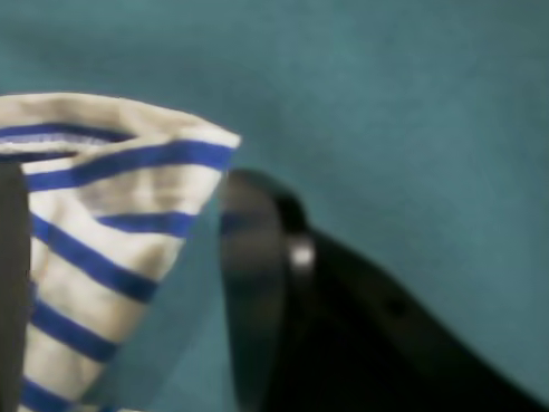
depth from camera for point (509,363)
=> Estimated at 17.9 cm.
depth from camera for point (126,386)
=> Estimated at 16.8 cm.
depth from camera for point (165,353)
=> Estimated at 17.0 cm.
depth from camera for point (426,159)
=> Estimated at 18.5 cm.
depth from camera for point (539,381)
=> Estimated at 17.9 cm.
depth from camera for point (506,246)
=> Estimated at 18.4 cm.
